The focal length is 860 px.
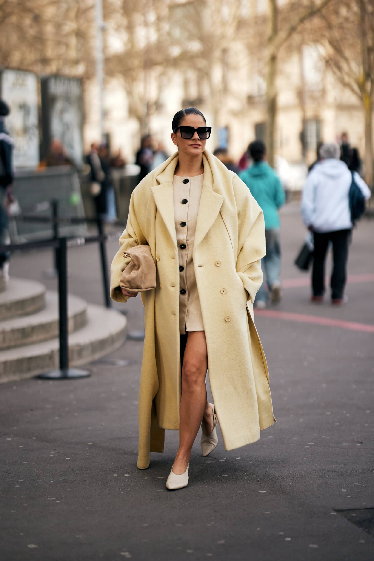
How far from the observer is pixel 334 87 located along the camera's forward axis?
147 ft

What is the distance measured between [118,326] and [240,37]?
138 ft

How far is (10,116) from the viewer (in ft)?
60.7

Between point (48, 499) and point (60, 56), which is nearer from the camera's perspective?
point (48, 499)

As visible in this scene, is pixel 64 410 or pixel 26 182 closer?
pixel 64 410

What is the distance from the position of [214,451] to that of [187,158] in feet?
5.72

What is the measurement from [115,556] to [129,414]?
2.45m

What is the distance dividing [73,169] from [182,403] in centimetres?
1572

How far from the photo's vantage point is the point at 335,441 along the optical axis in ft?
17.2

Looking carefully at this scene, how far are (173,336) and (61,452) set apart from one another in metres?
1.15

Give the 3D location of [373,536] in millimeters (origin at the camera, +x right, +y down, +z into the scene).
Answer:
(807, 1108, 3736)

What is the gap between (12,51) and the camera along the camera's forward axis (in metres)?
29.6

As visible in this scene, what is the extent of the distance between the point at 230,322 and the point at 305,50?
51422 mm

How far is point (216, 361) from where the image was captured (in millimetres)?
4473

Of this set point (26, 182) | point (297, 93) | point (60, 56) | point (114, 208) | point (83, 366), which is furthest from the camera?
point (297, 93)

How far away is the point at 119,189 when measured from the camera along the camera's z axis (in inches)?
933

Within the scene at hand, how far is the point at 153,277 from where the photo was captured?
4480mm

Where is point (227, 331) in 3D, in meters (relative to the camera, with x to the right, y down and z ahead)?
(0.21, 0.26, 4.50)

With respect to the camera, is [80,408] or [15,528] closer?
[15,528]

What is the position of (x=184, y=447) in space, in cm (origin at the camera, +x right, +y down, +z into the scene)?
(-1, 86, 445)

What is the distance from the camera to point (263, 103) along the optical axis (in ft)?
202

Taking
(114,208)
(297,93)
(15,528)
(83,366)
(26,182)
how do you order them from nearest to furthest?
(15,528)
(83,366)
(26,182)
(114,208)
(297,93)

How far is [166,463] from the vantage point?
4.87 m
